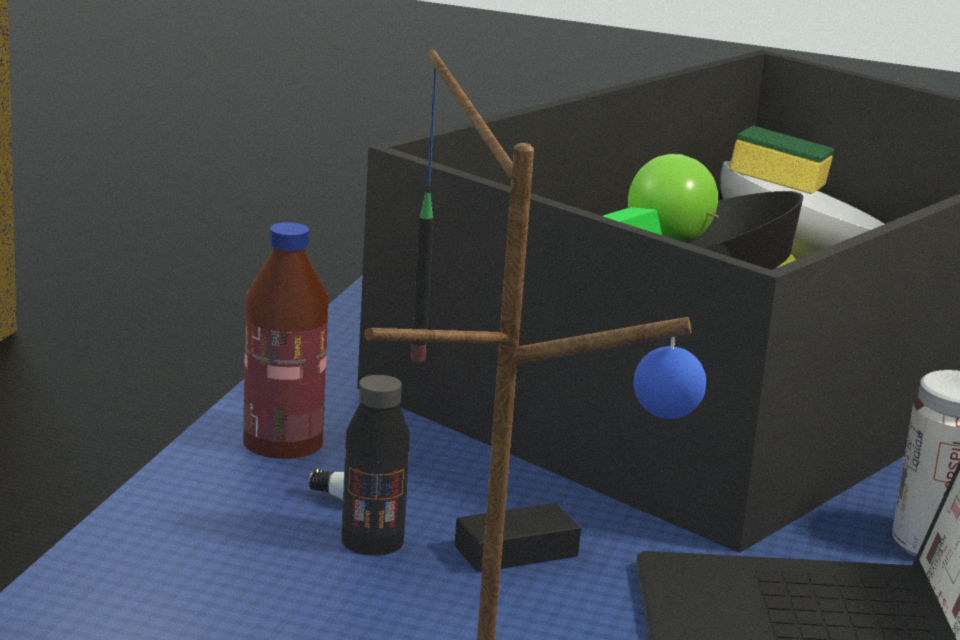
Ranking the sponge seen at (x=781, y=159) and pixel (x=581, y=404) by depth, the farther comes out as the sponge seen at (x=781, y=159).
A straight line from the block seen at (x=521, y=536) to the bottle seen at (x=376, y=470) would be 0.12 m long.
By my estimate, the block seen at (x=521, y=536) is 1.36 m from the camera.
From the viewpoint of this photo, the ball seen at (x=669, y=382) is 1.02 m away.
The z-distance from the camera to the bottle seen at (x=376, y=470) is 1.34 m.
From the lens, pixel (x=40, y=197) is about 4.21 m away.
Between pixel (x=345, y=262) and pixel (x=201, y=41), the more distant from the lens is pixel (x=201, y=41).
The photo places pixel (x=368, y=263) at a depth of 1.60 m.
